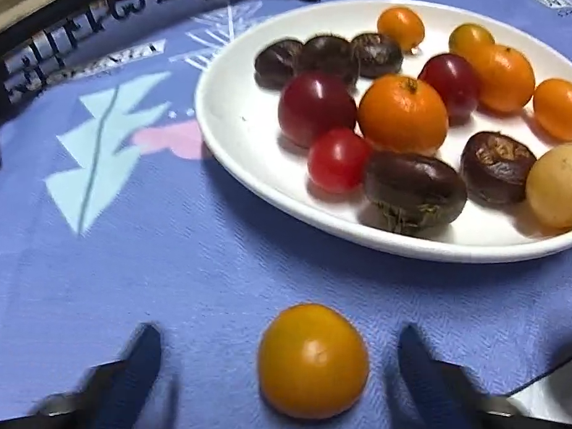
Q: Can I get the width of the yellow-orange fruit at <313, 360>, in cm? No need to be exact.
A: Approx. 3 cm
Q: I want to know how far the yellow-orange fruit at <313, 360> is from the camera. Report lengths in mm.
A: Approx. 106 mm
